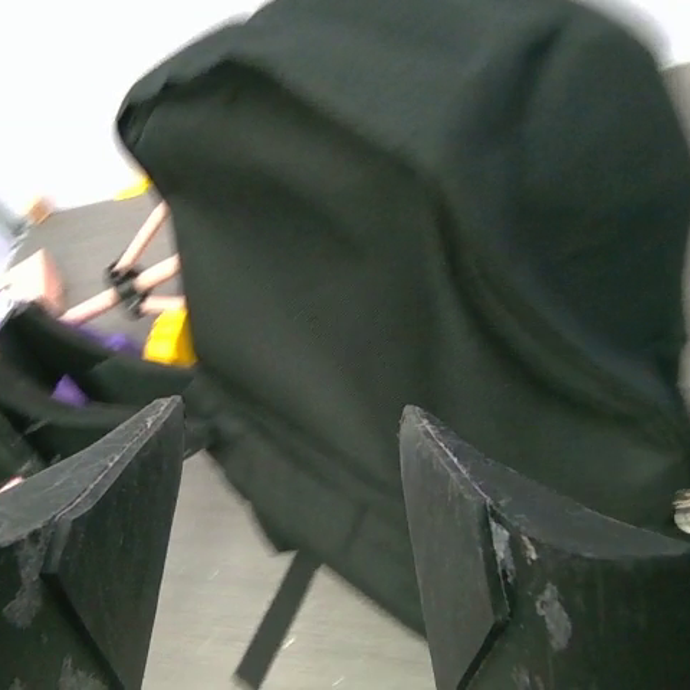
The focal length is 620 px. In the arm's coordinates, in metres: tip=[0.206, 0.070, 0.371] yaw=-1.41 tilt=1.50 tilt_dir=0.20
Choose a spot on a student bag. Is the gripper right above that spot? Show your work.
Student bag: pixel (436, 217)
Spot straight below the gripper: (522, 651)
Offset right in the picture ≈ 0.042 m (measured in the arm's xy plane; from this camera angle, the point appears left of the landing spot)
Offset up in the picture ≈ 0.057 m
Picture right, in the arm's axes = (cos(yaw), sin(yaw)) = (cos(-1.41), sin(-1.41)) = (0.160, -0.987)
Picture up, in the arm's axes = (-sin(yaw), cos(yaw)) = (0.987, 0.160)
Move = offset right × picture right + offset up × picture up = 0.042 × (0.160, -0.987) + 0.057 × (0.987, 0.160) = (0.063, -0.032) m
Goal = tip + move = (0.206, 0.070) + (0.063, -0.032) = (0.269, 0.038) m
Length of the move = √(0.063² + (-0.032)²) = 0.071 m
Lined up (within 0.02 m)? 0.071 ≥ 0.02, so no
